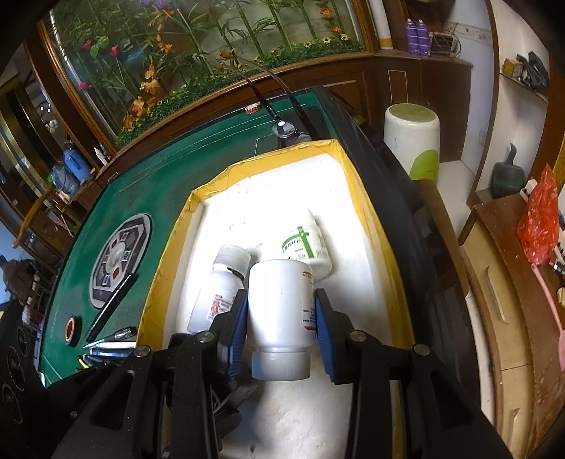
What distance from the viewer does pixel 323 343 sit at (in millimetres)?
84

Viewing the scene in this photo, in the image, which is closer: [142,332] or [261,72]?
[142,332]

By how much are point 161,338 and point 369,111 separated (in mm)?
1365

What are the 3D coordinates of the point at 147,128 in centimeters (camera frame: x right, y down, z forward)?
(-86.9, -71.1, 108.6)

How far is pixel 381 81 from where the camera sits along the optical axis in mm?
869

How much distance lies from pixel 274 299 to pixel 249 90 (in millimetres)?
1192

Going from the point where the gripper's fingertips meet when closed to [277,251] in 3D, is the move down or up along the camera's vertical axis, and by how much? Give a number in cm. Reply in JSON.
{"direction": "up", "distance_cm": 2.6}

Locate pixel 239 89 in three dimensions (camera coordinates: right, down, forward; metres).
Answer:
(-0.220, -0.788, 0.944)

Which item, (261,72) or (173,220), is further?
(261,72)

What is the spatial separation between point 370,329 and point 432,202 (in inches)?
19.57

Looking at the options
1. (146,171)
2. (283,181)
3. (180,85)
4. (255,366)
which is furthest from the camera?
(180,85)

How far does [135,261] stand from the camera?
0.270 meters

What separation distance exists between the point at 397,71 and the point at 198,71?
1095 mm

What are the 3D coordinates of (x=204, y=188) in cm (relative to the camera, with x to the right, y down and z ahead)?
(-9.2, -6.0, 24.7)

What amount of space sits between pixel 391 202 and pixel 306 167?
0.091 meters

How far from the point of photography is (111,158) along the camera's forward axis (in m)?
1.175

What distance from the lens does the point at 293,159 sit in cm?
21.6

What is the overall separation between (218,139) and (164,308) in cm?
37.0

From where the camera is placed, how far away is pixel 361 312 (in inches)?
4.97

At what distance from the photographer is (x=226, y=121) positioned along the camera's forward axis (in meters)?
0.484

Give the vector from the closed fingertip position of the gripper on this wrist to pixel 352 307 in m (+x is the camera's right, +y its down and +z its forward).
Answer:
(0.045, 0.009, 0.001)

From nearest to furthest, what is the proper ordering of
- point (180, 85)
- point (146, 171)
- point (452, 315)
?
point (452, 315) → point (146, 171) → point (180, 85)

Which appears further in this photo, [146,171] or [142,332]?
[146,171]

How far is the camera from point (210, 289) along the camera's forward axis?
0.517 feet

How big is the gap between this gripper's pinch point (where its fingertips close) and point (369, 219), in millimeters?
76

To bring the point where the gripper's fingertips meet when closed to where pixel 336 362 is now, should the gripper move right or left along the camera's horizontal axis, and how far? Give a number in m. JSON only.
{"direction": "right", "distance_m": 0.019}

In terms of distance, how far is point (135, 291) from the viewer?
23.5 centimetres
